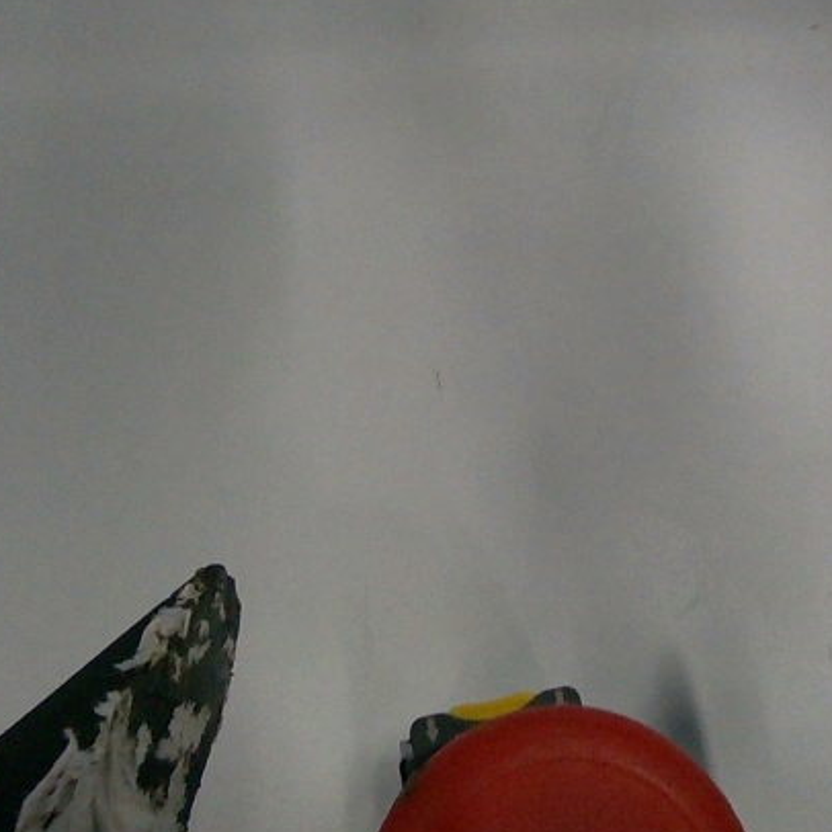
Determine whether the red button seen at 548,789 is within 4 cm of the end-effector fingertips.
Answer:
Yes.
